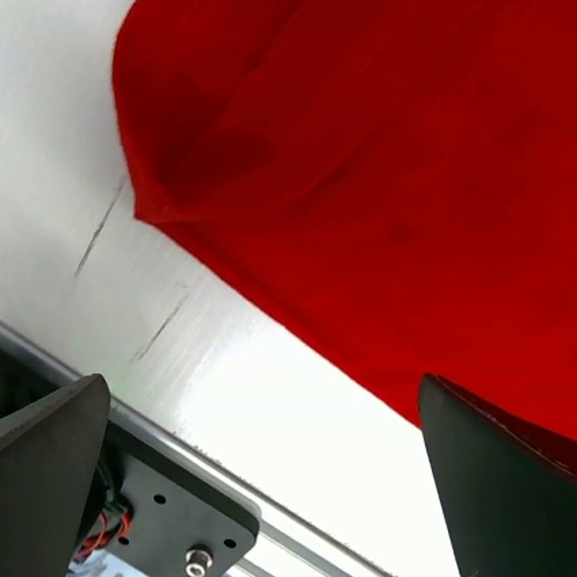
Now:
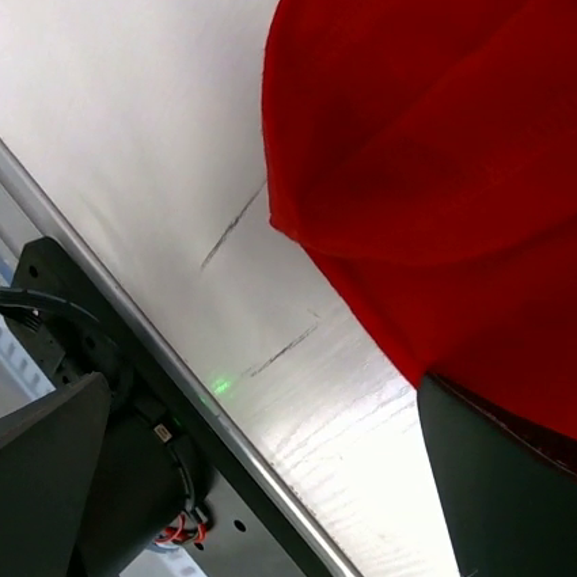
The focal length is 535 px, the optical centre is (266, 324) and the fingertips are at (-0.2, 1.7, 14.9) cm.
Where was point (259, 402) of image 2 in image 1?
[151, 380]
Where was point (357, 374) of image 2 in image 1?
[228, 323]
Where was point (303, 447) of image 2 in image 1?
[197, 406]
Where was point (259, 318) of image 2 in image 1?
[137, 305]
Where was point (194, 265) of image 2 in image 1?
[67, 276]
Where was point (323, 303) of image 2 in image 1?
[189, 274]
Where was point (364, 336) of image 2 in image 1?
[226, 289]
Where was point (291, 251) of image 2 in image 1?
[155, 238]
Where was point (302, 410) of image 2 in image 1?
[189, 373]
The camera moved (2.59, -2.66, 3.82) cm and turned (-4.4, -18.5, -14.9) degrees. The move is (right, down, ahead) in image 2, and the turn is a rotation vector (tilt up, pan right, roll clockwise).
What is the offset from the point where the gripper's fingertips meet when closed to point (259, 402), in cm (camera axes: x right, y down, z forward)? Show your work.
Match in image 1: (151, 380)
Lens distortion: small
Without the rotation = (151, 380) rotated by (4.4, 18.5, 14.9) degrees = (319, 330)
Shift in y = 330 - 402 = -72 px
Pixels from centre = 330 - 324 = 6 px
Depth = (focal length * move down - pixels from centre * move ahead) / shift = (535 * (-2.66) - 6 * 3.82) / (-72) = (-1423.1 - 22.92) / (-72) = -1446.02 / (-72) = 20.1 cm
Right of the camera = (x - centre x) * depth / focal length = (259 - 266) * 20.1 / 535 = -0.3 cm
Down from the camera = (y - centre y) * depth / focal length = (402 - 324) * 20.1 / 535 = 2.9 cm
From the fingertips = (right, down, depth) - fingertips = (-0.3, 2.9, 20.1) - (-0.2, 1.7, 14.9) = (-0.1, 1.2, 5.2) cm
Between the fingers? no
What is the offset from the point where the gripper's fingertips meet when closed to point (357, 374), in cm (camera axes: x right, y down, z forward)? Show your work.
Match in image 1: (228, 323)
Lens distortion: small
Without the rotation = (228, 323) rotated by (4.4, 18.5, 14.9) degrees = (409, 294)
Shift in y = 294 - 374 = -80 px
Pixels from centre = 294 - 324 = -30 px
Depth = (focal length * move down - pixels from centre * move ahead) / shift = (535 * (-2.66) - (-30) * 3.82) / (-80) = (-1423.1 - (-114.6)) / (-80) = -1308.5 / (-80) = 16.4 cm
Right of the camera = (x - centre x) * depth / focal length = (357 - 266) * 16.4 / 535 = 2.8 cm
Down from the camera = (y - centre y) * depth / focal length = (374 - 324) * 16.4 / 535 = 1.5 cm
From the fingertips = (right, down, depth) - fingertips = (2.8, 1.5, 16.4) - (-0.2, 1.7, 14.9) = (3.0, -0.2, 1.5) cm
Between the fingers? maybe
